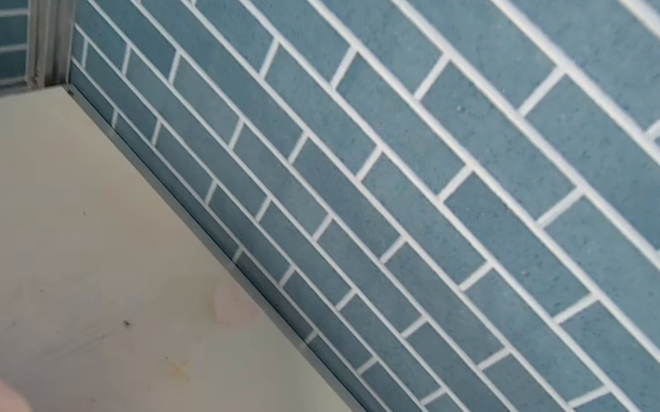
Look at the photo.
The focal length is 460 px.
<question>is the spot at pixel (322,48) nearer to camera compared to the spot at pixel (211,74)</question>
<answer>Yes</answer>
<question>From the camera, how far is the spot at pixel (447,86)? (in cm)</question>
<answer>35.8 centimeters</answer>
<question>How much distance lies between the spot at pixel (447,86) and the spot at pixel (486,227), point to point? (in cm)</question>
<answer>10.5 centimeters</answer>
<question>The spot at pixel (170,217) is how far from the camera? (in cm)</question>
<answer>51.5 centimeters</answer>
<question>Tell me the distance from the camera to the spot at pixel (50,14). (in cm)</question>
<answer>52.2 centimeters</answer>
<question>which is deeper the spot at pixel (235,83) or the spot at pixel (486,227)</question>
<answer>The spot at pixel (235,83)</answer>
